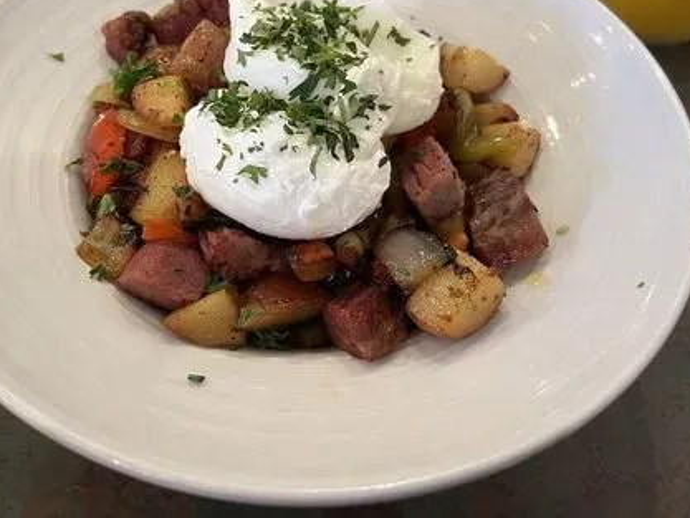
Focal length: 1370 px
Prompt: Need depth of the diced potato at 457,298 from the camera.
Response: 46.6 cm.

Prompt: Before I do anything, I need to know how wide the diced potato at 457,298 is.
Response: 2.4 cm.

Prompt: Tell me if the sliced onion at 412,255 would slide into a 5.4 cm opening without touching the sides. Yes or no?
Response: Yes.

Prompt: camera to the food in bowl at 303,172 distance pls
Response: 47.3 cm.

